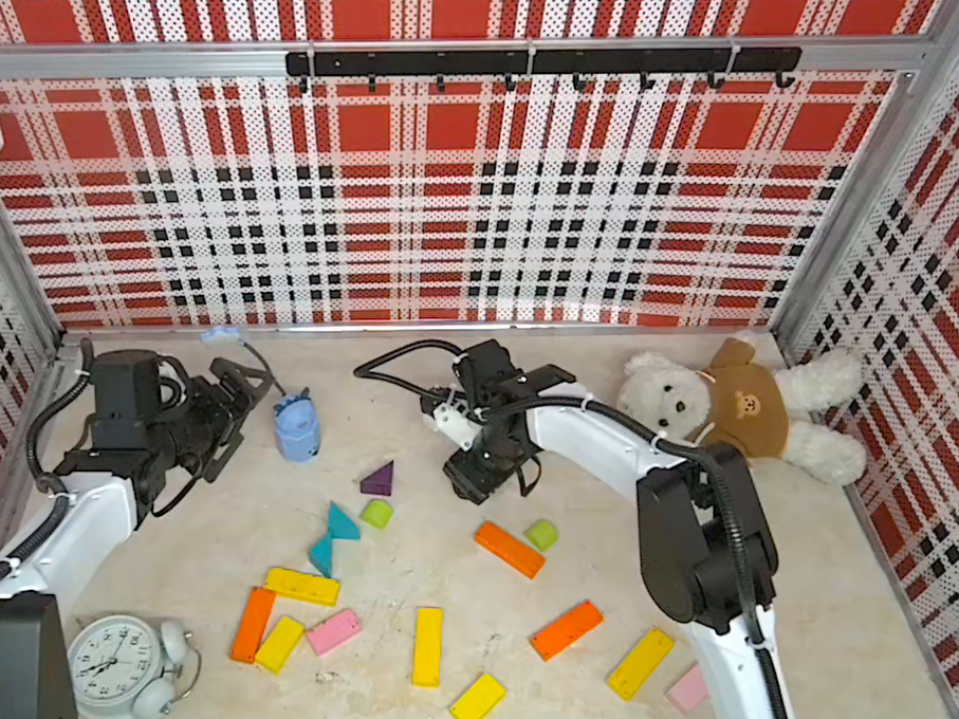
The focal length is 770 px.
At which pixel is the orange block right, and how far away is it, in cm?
(555, 637), 90.8 cm
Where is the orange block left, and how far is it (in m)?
(258, 609), 0.935 m
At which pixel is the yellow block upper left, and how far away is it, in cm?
(316, 590), 94.2 cm
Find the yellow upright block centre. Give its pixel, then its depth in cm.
(429, 670), 88.1 cm
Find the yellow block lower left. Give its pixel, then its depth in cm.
(286, 635), 90.9 cm
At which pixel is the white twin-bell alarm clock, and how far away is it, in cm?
(127, 673), 84.7 cm
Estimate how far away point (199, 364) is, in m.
0.828
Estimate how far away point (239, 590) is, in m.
0.961
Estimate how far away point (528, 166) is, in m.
1.063
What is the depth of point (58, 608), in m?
0.509
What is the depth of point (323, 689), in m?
0.880
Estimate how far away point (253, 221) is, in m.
1.134
